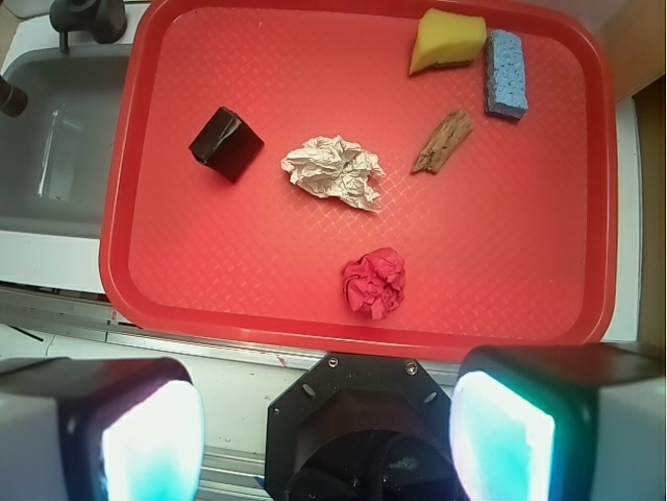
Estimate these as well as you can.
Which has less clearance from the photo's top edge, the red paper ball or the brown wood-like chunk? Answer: the brown wood-like chunk
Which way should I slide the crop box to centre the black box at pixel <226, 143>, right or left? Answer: left
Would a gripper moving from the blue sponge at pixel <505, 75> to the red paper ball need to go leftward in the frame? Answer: yes
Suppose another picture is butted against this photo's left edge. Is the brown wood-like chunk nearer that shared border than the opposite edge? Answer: no
